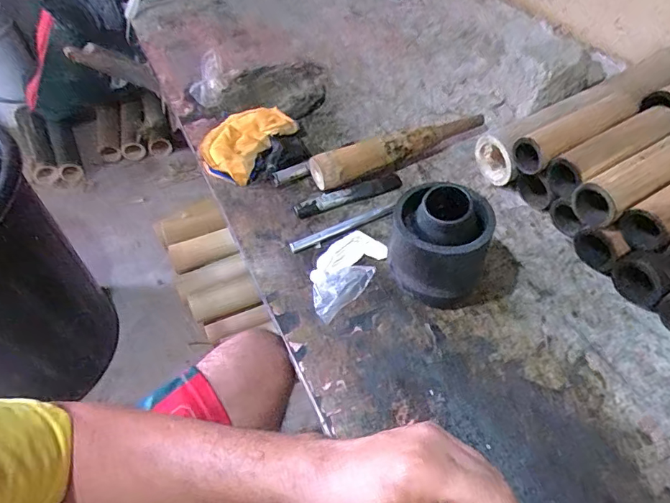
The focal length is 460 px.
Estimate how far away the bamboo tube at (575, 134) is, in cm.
60.8
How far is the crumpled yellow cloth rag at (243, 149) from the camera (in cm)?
73.1
